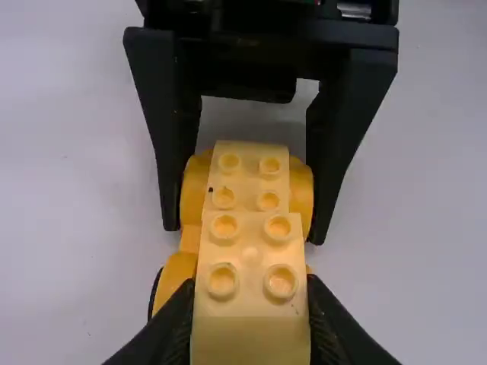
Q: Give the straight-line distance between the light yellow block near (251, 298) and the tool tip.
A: 1.2 centimetres.
